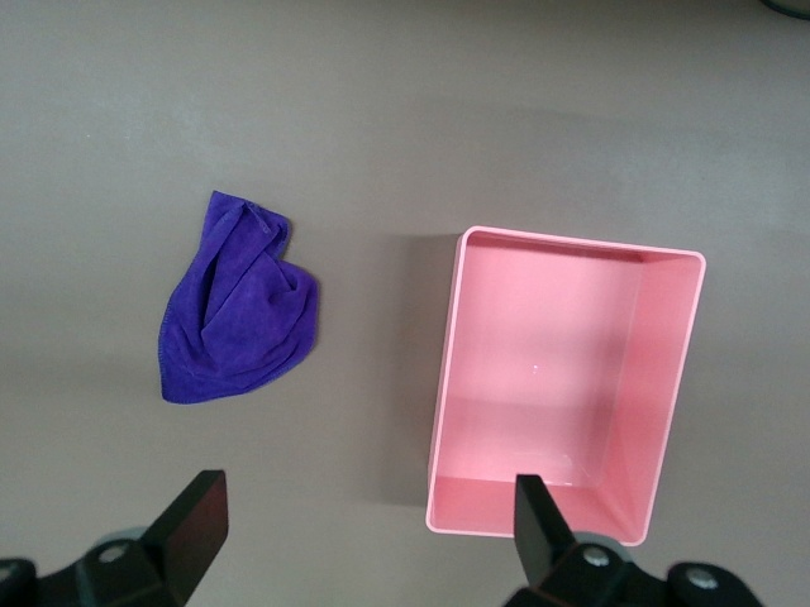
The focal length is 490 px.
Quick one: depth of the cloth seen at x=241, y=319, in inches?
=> 21.3 inches
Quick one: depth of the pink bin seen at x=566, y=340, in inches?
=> 23.0 inches
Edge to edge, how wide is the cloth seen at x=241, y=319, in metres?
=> 0.164 metres
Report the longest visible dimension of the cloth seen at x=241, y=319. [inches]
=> 9.2 inches
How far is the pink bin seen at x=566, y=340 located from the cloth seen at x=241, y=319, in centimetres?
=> 37.7 centimetres
